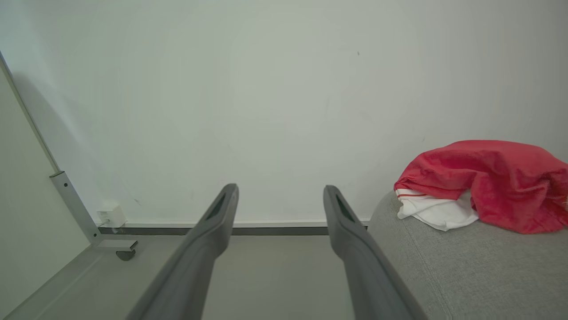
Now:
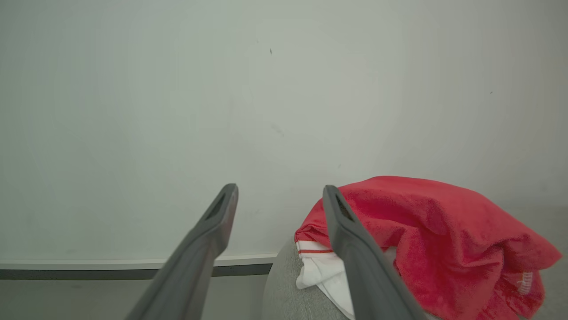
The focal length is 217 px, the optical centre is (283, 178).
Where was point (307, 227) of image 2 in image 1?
[403, 179]
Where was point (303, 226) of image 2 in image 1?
[400, 179]
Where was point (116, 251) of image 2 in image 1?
[250, 214]
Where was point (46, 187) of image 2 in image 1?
[208, 171]
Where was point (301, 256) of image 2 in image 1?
[400, 198]
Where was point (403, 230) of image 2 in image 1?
[475, 173]
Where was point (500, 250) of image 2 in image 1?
[547, 181]
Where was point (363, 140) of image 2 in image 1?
[449, 111]
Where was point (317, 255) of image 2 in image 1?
[412, 197]
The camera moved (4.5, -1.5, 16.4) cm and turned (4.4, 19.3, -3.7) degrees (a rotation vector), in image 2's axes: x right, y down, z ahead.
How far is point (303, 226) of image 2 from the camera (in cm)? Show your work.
Same point in image 1: (400, 179)
Lens distortion: small
Corrected for the turn = (400, 179) rotated by (-4.4, -19.3, 3.7) degrees = (317, 199)
Disparity in y = 199 - 226 = -27 px
Pixels from centre = 199 - 178 = 21 px
Depth = (focal length * move down - pixels from centre * move ahead) / disparity = (217 * (-1.5) - 21 * 16.4) / (-27) = (-325.5 - 344.4) / (-27) = -669.9 / (-27) = 24.8 cm
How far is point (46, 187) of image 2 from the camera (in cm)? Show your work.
Same point in image 1: (208, 171)
Lens distortion: too large to triangulate
Depth by eye ≈ 47.8 cm
